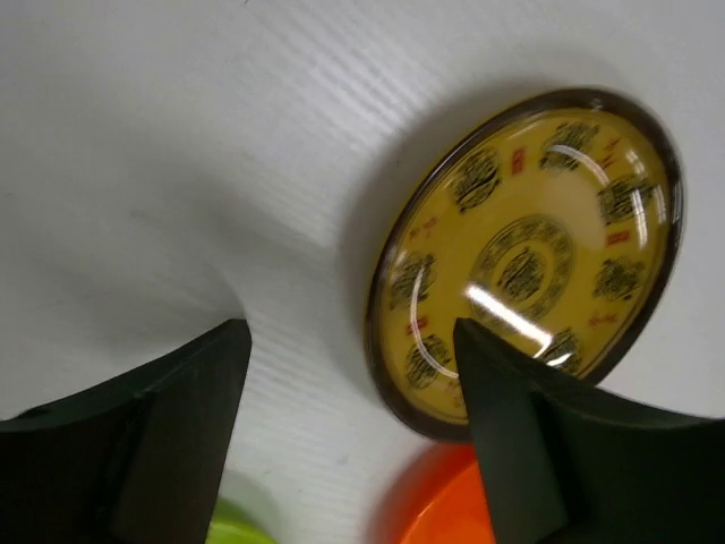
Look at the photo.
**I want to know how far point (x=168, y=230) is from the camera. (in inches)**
5.1 in

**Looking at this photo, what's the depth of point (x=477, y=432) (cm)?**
11.7 cm

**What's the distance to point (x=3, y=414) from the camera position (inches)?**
5.2 in

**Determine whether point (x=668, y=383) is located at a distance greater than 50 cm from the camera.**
No

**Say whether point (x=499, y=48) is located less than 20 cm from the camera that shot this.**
Yes

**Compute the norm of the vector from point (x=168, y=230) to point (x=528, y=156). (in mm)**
124 mm

